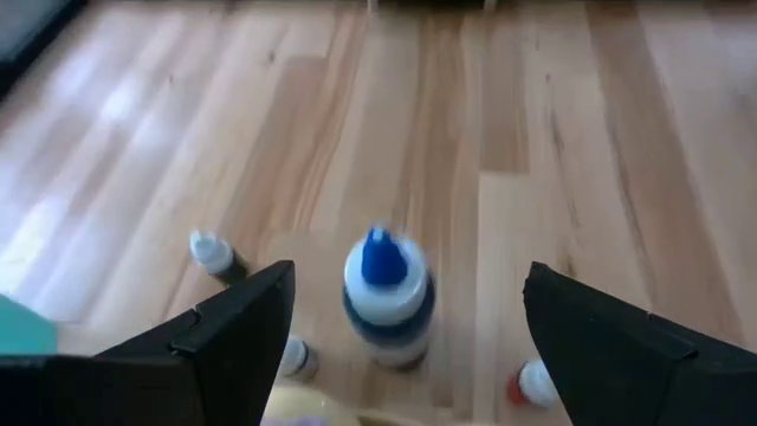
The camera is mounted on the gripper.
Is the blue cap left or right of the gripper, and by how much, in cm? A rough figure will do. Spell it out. left: one centimetre
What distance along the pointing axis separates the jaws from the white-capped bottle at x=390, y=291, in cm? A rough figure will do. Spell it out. one centimetre
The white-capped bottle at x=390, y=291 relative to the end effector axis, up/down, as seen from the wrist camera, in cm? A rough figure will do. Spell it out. down: one centimetre
